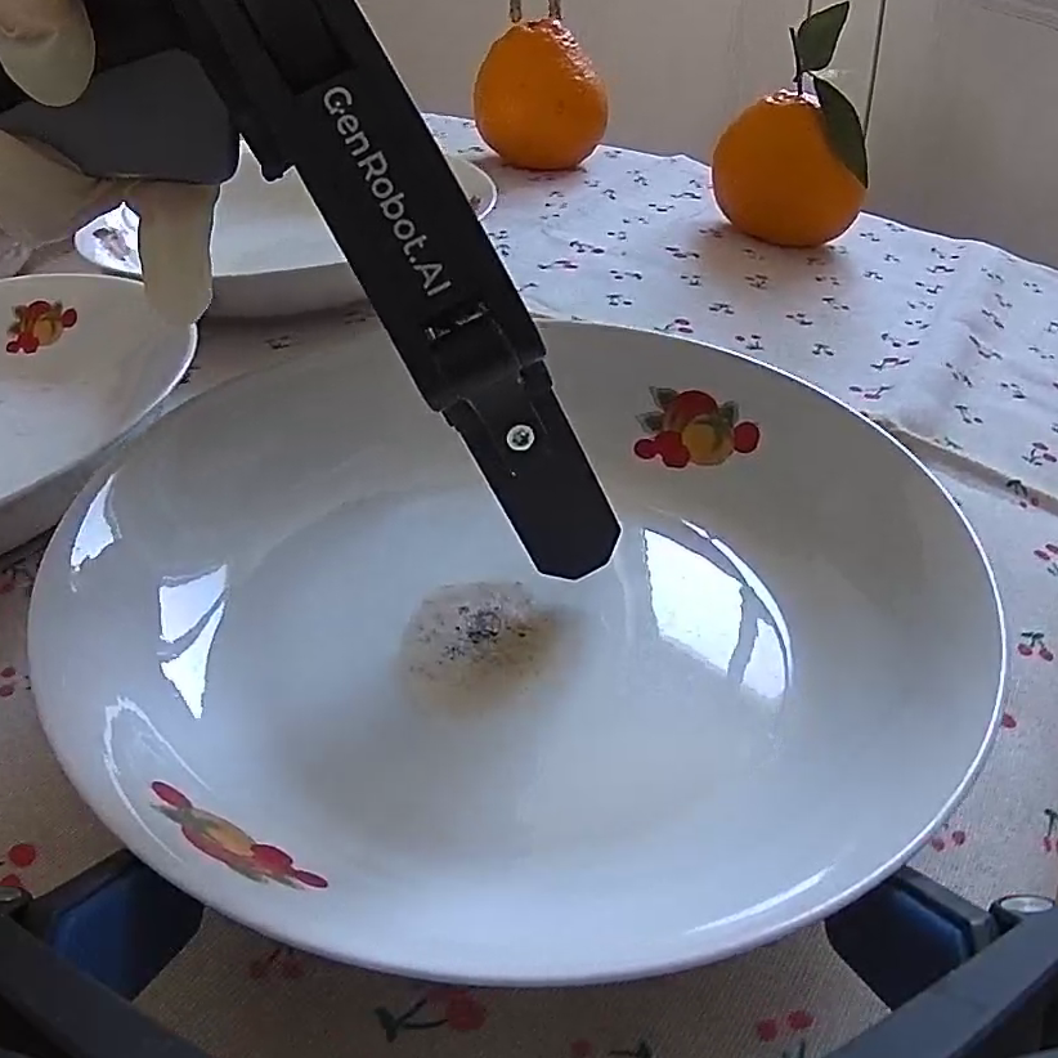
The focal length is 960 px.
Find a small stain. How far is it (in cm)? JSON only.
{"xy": [475, 641], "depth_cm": 16.9}
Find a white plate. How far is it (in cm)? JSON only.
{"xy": [296, 635], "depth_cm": 17.0}
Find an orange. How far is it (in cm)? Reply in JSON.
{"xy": [783, 188], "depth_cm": 42.8}
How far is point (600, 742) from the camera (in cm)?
15.4
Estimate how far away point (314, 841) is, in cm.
13.5
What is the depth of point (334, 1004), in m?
0.150
